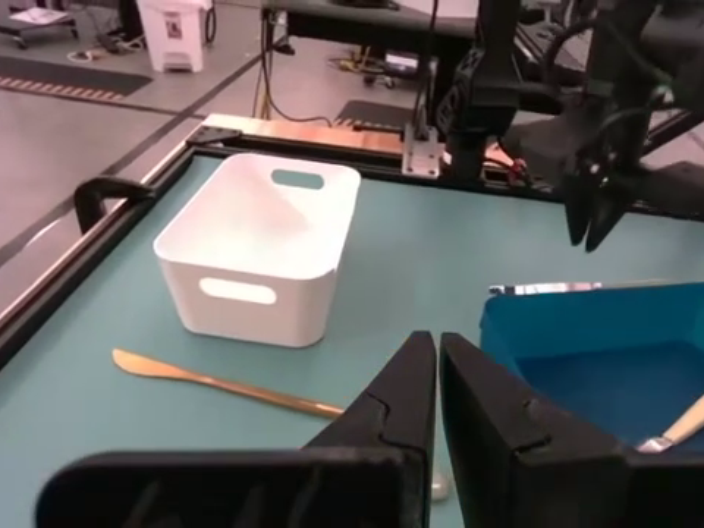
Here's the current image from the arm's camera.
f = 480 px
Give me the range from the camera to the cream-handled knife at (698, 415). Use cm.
Around 35.3 centimetres
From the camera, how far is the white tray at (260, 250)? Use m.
Around 0.507 metres
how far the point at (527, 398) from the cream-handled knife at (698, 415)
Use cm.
Around 39.1 centimetres
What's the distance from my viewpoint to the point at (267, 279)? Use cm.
Around 35.4 centimetres
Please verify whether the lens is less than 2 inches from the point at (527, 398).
No
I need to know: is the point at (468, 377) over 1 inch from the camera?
Yes
